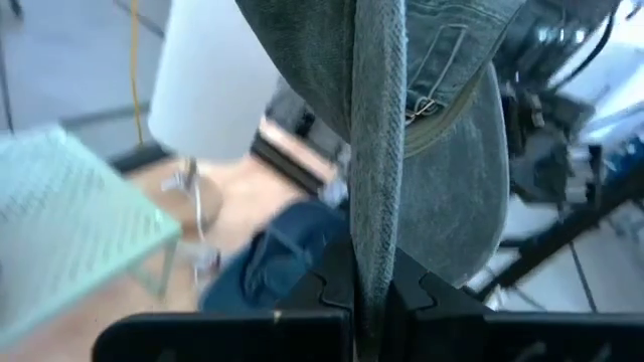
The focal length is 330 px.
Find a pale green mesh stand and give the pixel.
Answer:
(60, 221)

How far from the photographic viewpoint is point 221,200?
0.652 metres

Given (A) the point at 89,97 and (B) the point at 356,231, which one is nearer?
(B) the point at 356,231

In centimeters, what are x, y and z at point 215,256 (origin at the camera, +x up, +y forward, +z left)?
(-12.5, 55.8, 18.7)

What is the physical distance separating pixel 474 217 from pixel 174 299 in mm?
464

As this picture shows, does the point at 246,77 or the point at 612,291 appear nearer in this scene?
the point at 246,77

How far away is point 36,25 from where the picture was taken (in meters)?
2.272

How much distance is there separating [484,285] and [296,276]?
1.462ft

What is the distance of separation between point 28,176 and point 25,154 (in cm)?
3.7

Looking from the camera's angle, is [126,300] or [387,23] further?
[126,300]

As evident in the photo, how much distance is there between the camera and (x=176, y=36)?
40.7 centimetres

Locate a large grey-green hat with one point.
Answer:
[423, 120]

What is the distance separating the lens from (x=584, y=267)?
329.8 centimetres

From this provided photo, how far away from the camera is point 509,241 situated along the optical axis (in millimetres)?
676

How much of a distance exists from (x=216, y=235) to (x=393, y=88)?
1.943 ft

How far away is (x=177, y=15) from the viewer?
0.393m

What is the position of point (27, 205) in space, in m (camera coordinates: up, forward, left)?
(-0.022, 0.338, 0.311)

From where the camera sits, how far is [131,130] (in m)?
1.952

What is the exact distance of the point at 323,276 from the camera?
0.237 ft
